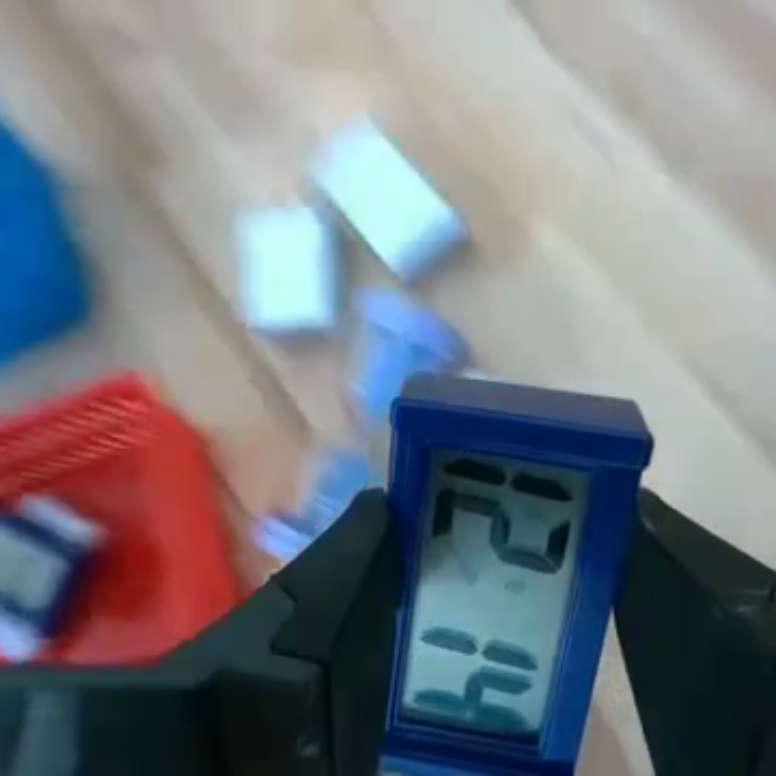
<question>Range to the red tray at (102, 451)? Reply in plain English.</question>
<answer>Depth: 29.4 centimeters.</answer>
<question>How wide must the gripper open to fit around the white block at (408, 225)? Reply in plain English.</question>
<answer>Somewhere near 3.4 centimeters.</answer>
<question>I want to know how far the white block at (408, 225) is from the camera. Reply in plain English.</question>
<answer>Roughly 27.7 centimeters.</answer>
